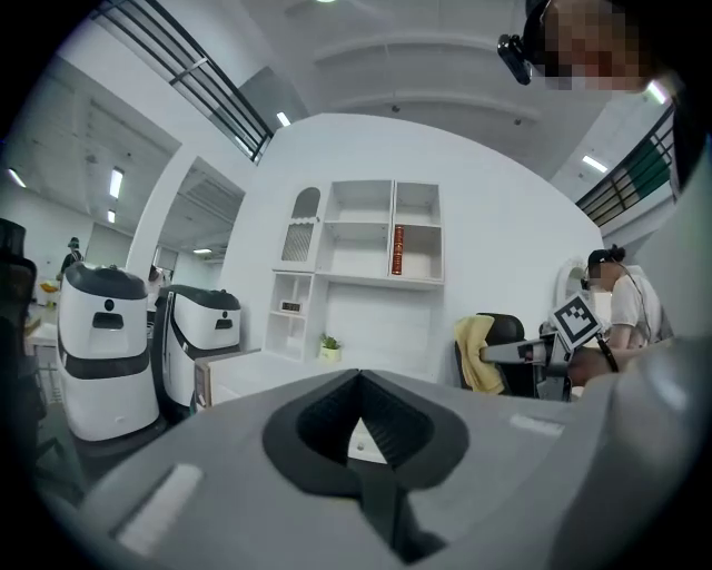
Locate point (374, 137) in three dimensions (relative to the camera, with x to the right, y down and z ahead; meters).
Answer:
(0.168, -1.463, 1.313)

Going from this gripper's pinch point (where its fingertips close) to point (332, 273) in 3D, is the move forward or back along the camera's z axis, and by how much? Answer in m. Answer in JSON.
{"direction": "forward", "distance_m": 0.792}

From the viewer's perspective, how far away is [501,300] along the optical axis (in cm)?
86.8

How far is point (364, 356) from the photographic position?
1.034 meters

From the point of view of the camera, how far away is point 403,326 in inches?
40.18

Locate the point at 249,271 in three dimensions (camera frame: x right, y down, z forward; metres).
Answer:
(-1.003, -0.153, 1.414)

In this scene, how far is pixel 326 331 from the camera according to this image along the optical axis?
1.109 metres

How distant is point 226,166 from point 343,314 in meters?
2.122

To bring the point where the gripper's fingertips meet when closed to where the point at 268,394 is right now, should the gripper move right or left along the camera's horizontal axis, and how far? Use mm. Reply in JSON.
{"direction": "left", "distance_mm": 52}

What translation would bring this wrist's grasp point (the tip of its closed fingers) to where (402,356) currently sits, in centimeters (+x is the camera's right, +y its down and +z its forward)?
(27.5, 38.3, 88.1)

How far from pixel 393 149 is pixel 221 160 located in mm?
1846

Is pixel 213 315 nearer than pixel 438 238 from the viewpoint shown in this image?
No

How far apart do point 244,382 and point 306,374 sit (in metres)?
0.280

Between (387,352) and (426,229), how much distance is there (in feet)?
2.539

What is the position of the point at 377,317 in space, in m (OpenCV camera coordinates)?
(0.132, 0.196, 1.060)

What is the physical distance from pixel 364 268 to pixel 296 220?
0.540 m

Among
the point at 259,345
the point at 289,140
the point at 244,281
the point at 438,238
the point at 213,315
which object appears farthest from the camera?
the point at 289,140

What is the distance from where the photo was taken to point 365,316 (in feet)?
3.532

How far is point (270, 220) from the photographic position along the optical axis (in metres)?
1.440

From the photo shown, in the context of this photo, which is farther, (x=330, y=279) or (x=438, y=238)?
(x=330, y=279)

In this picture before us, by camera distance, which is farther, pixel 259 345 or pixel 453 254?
pixel 259 345

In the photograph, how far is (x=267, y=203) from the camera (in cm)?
150.3

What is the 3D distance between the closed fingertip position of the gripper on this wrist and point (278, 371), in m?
0.759

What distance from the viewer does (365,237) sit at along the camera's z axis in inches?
43.58

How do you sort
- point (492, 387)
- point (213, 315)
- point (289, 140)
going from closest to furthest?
point (492, 387), point (213, 315), point (289, 140)

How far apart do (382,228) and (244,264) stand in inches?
52.99

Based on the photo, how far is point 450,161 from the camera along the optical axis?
109.7 cm
